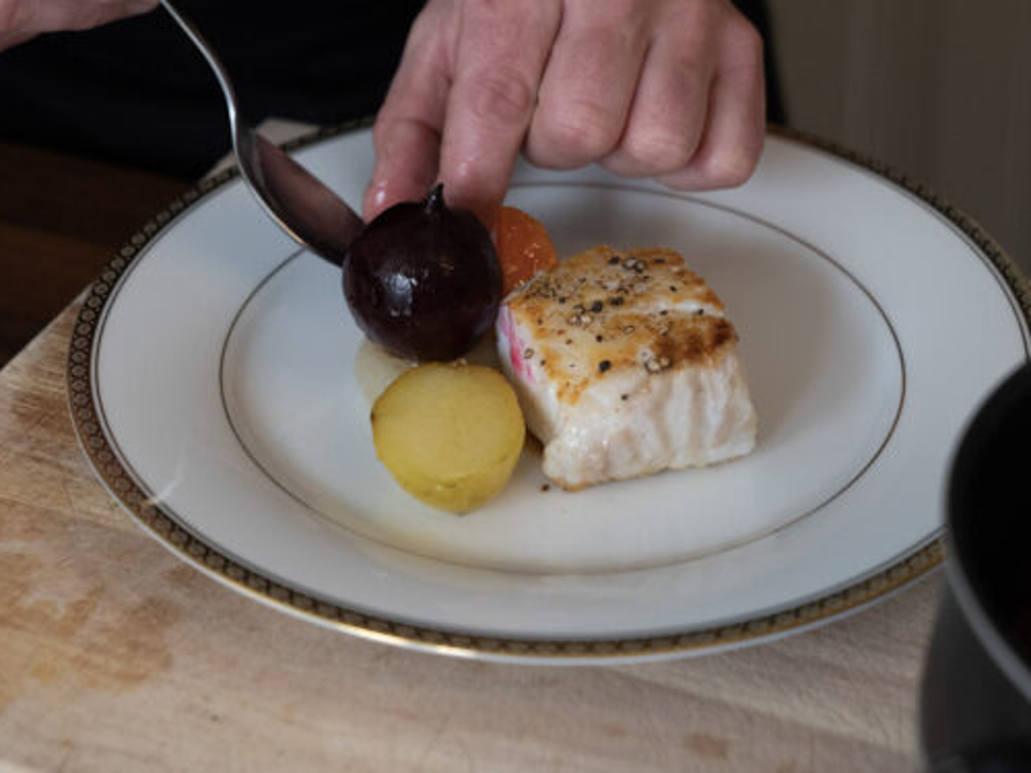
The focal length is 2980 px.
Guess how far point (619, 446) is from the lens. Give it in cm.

Close to 78.6 cm.

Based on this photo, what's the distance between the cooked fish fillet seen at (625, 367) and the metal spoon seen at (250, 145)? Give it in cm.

It comes to 16.0 cm.

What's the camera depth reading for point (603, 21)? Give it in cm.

87.6 cm from the camera.

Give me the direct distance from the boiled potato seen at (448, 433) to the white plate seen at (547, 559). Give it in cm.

About 4.2 cm.

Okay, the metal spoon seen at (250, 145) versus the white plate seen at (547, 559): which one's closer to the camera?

The closer one is the white plate.

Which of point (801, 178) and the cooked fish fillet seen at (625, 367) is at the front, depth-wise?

The closer one is the cooked fish fillet seen at (625, 367).

